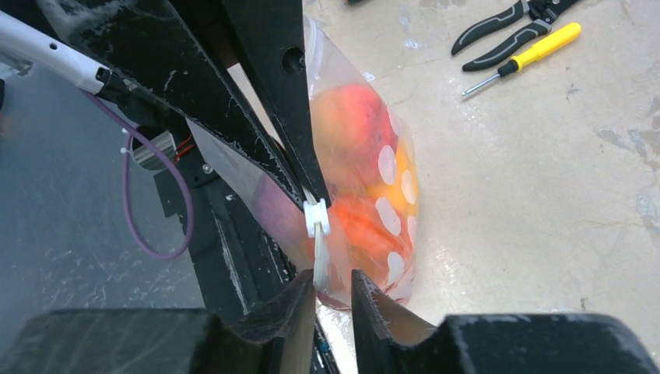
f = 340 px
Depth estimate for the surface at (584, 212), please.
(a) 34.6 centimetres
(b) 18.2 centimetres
(a) 34.6 centimetres

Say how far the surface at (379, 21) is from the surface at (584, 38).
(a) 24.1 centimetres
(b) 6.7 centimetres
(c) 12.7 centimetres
(a) 24.1 centimetres

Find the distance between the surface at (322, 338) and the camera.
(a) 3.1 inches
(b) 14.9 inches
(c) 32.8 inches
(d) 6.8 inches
(b) 14.9 inches

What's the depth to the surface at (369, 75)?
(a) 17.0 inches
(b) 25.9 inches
(a) 17.0 inches

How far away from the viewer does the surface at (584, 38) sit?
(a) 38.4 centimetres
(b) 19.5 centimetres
(a) 38.4 centimetres

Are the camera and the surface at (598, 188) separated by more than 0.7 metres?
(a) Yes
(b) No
(b) No

